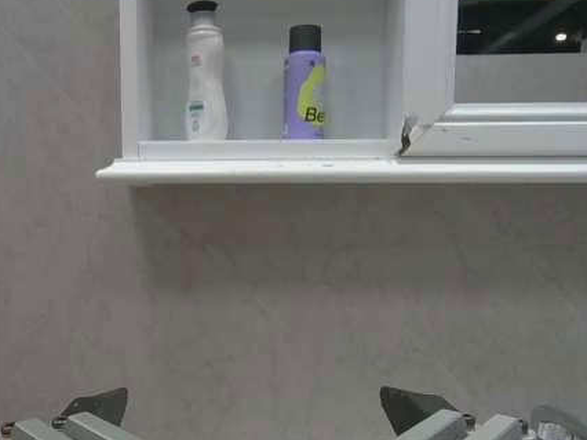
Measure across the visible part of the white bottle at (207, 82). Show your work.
Physical span ≈ 14.5 cm
Edge pixels: (207, 0), (207, 140)
Apparent span = 140 − 0 = 140 px
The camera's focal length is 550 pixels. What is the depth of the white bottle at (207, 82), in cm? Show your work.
Depth = focal length × physical span / apparent span = 550 × 14.5 / 140 = 57.0 cm
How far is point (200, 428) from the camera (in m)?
0.695
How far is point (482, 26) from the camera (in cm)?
58.2
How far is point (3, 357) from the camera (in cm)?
70.6
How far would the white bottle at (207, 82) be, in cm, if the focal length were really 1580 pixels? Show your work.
Depth = focal length × physical span / apparent span = 1580 × 14.5 / 140 = 163.6 cm
